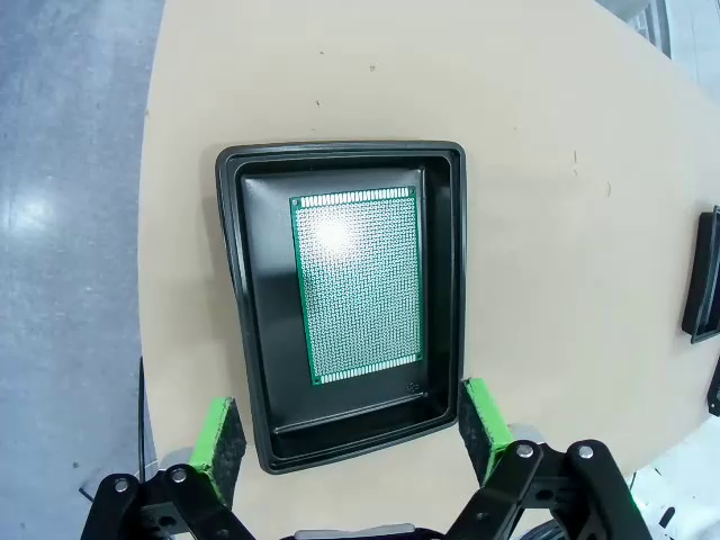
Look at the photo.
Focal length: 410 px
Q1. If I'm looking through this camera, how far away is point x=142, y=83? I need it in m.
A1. Approx. 0.912 metres

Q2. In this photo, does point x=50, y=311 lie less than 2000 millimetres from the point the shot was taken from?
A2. Yes

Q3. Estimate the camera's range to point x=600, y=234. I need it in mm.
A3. Approx. 324 millimetres

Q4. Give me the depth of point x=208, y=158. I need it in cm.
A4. Approx. 20.5 centimetres

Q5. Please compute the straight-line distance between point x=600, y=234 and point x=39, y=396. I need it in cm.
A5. Approx. 144.0 centimetres

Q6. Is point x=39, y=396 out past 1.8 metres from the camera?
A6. No

